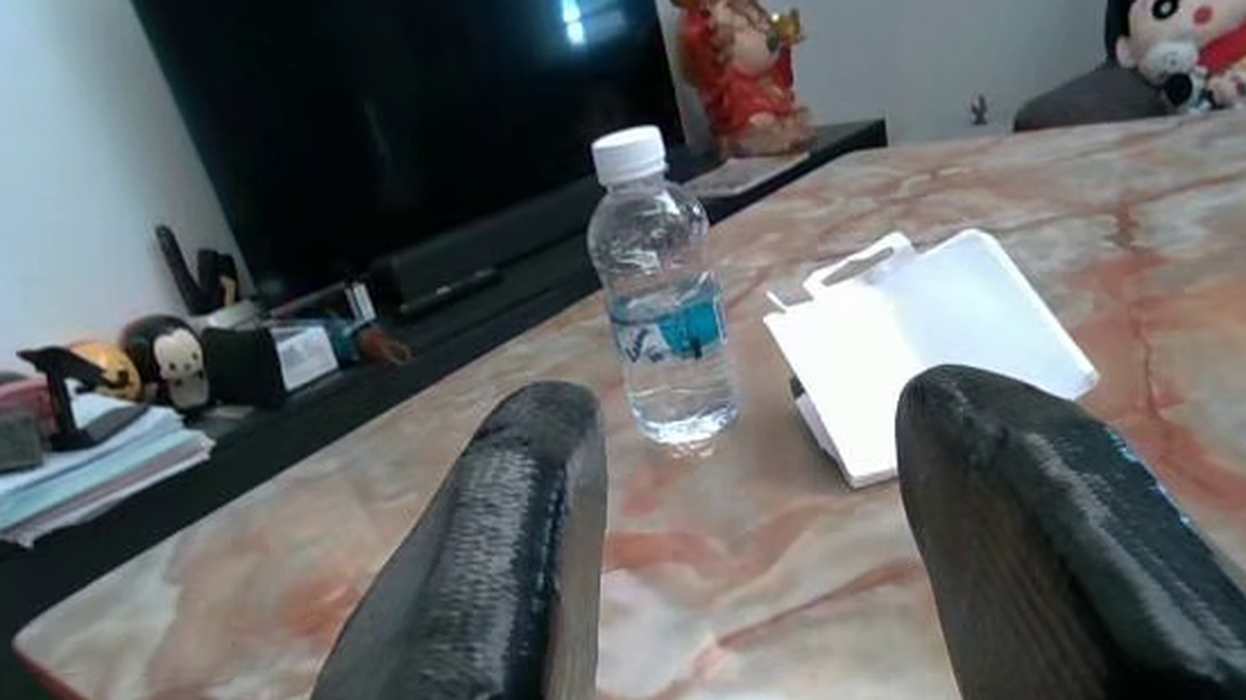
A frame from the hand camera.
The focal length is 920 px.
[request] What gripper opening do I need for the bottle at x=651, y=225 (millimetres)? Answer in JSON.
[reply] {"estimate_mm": 47}
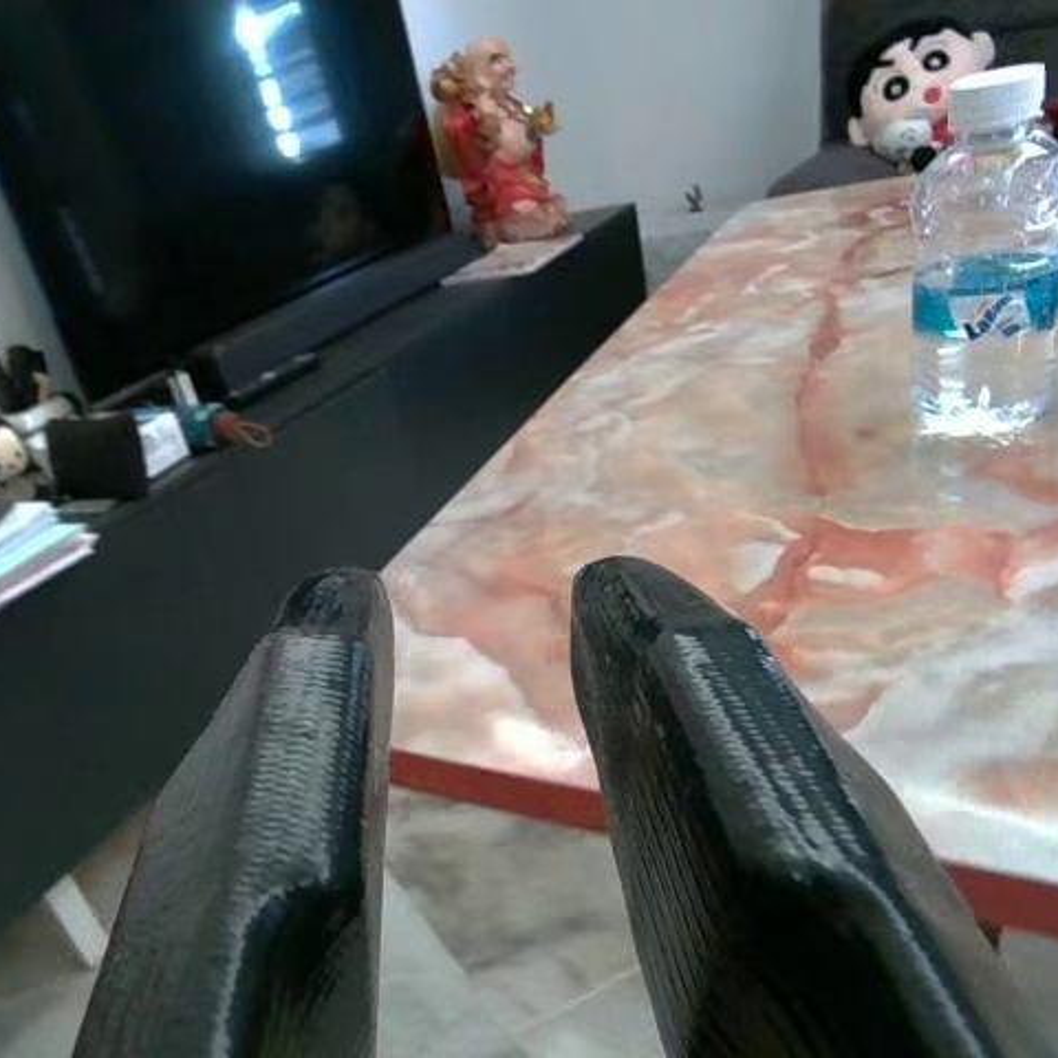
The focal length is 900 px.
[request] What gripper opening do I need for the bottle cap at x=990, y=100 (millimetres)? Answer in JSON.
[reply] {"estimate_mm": 20}
